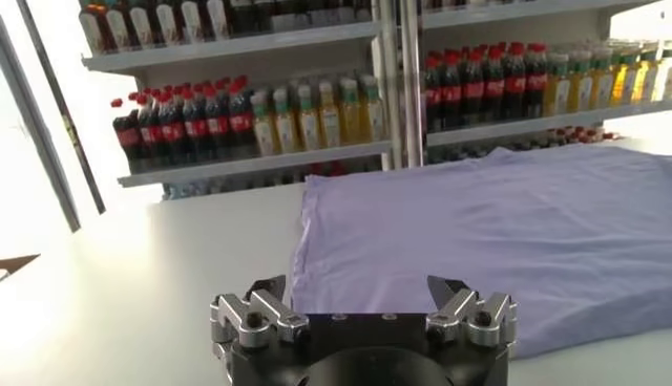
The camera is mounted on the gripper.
What's the camera depth reading for the spot at pixel column 145, row 229? -> 50.0 cm
is the spot at pixel column 620, row 334 further away than 16 cm from cam
Write 1 for yes and 0 for no. -> 1
What's the depth to the spot at pixel column 203, row 236? -> 45.8 cm
Which is closer: the spot at pixel column 20, row 85, the spot at pixel column 227, row 169? -> The spot at pixel column 227, row 169
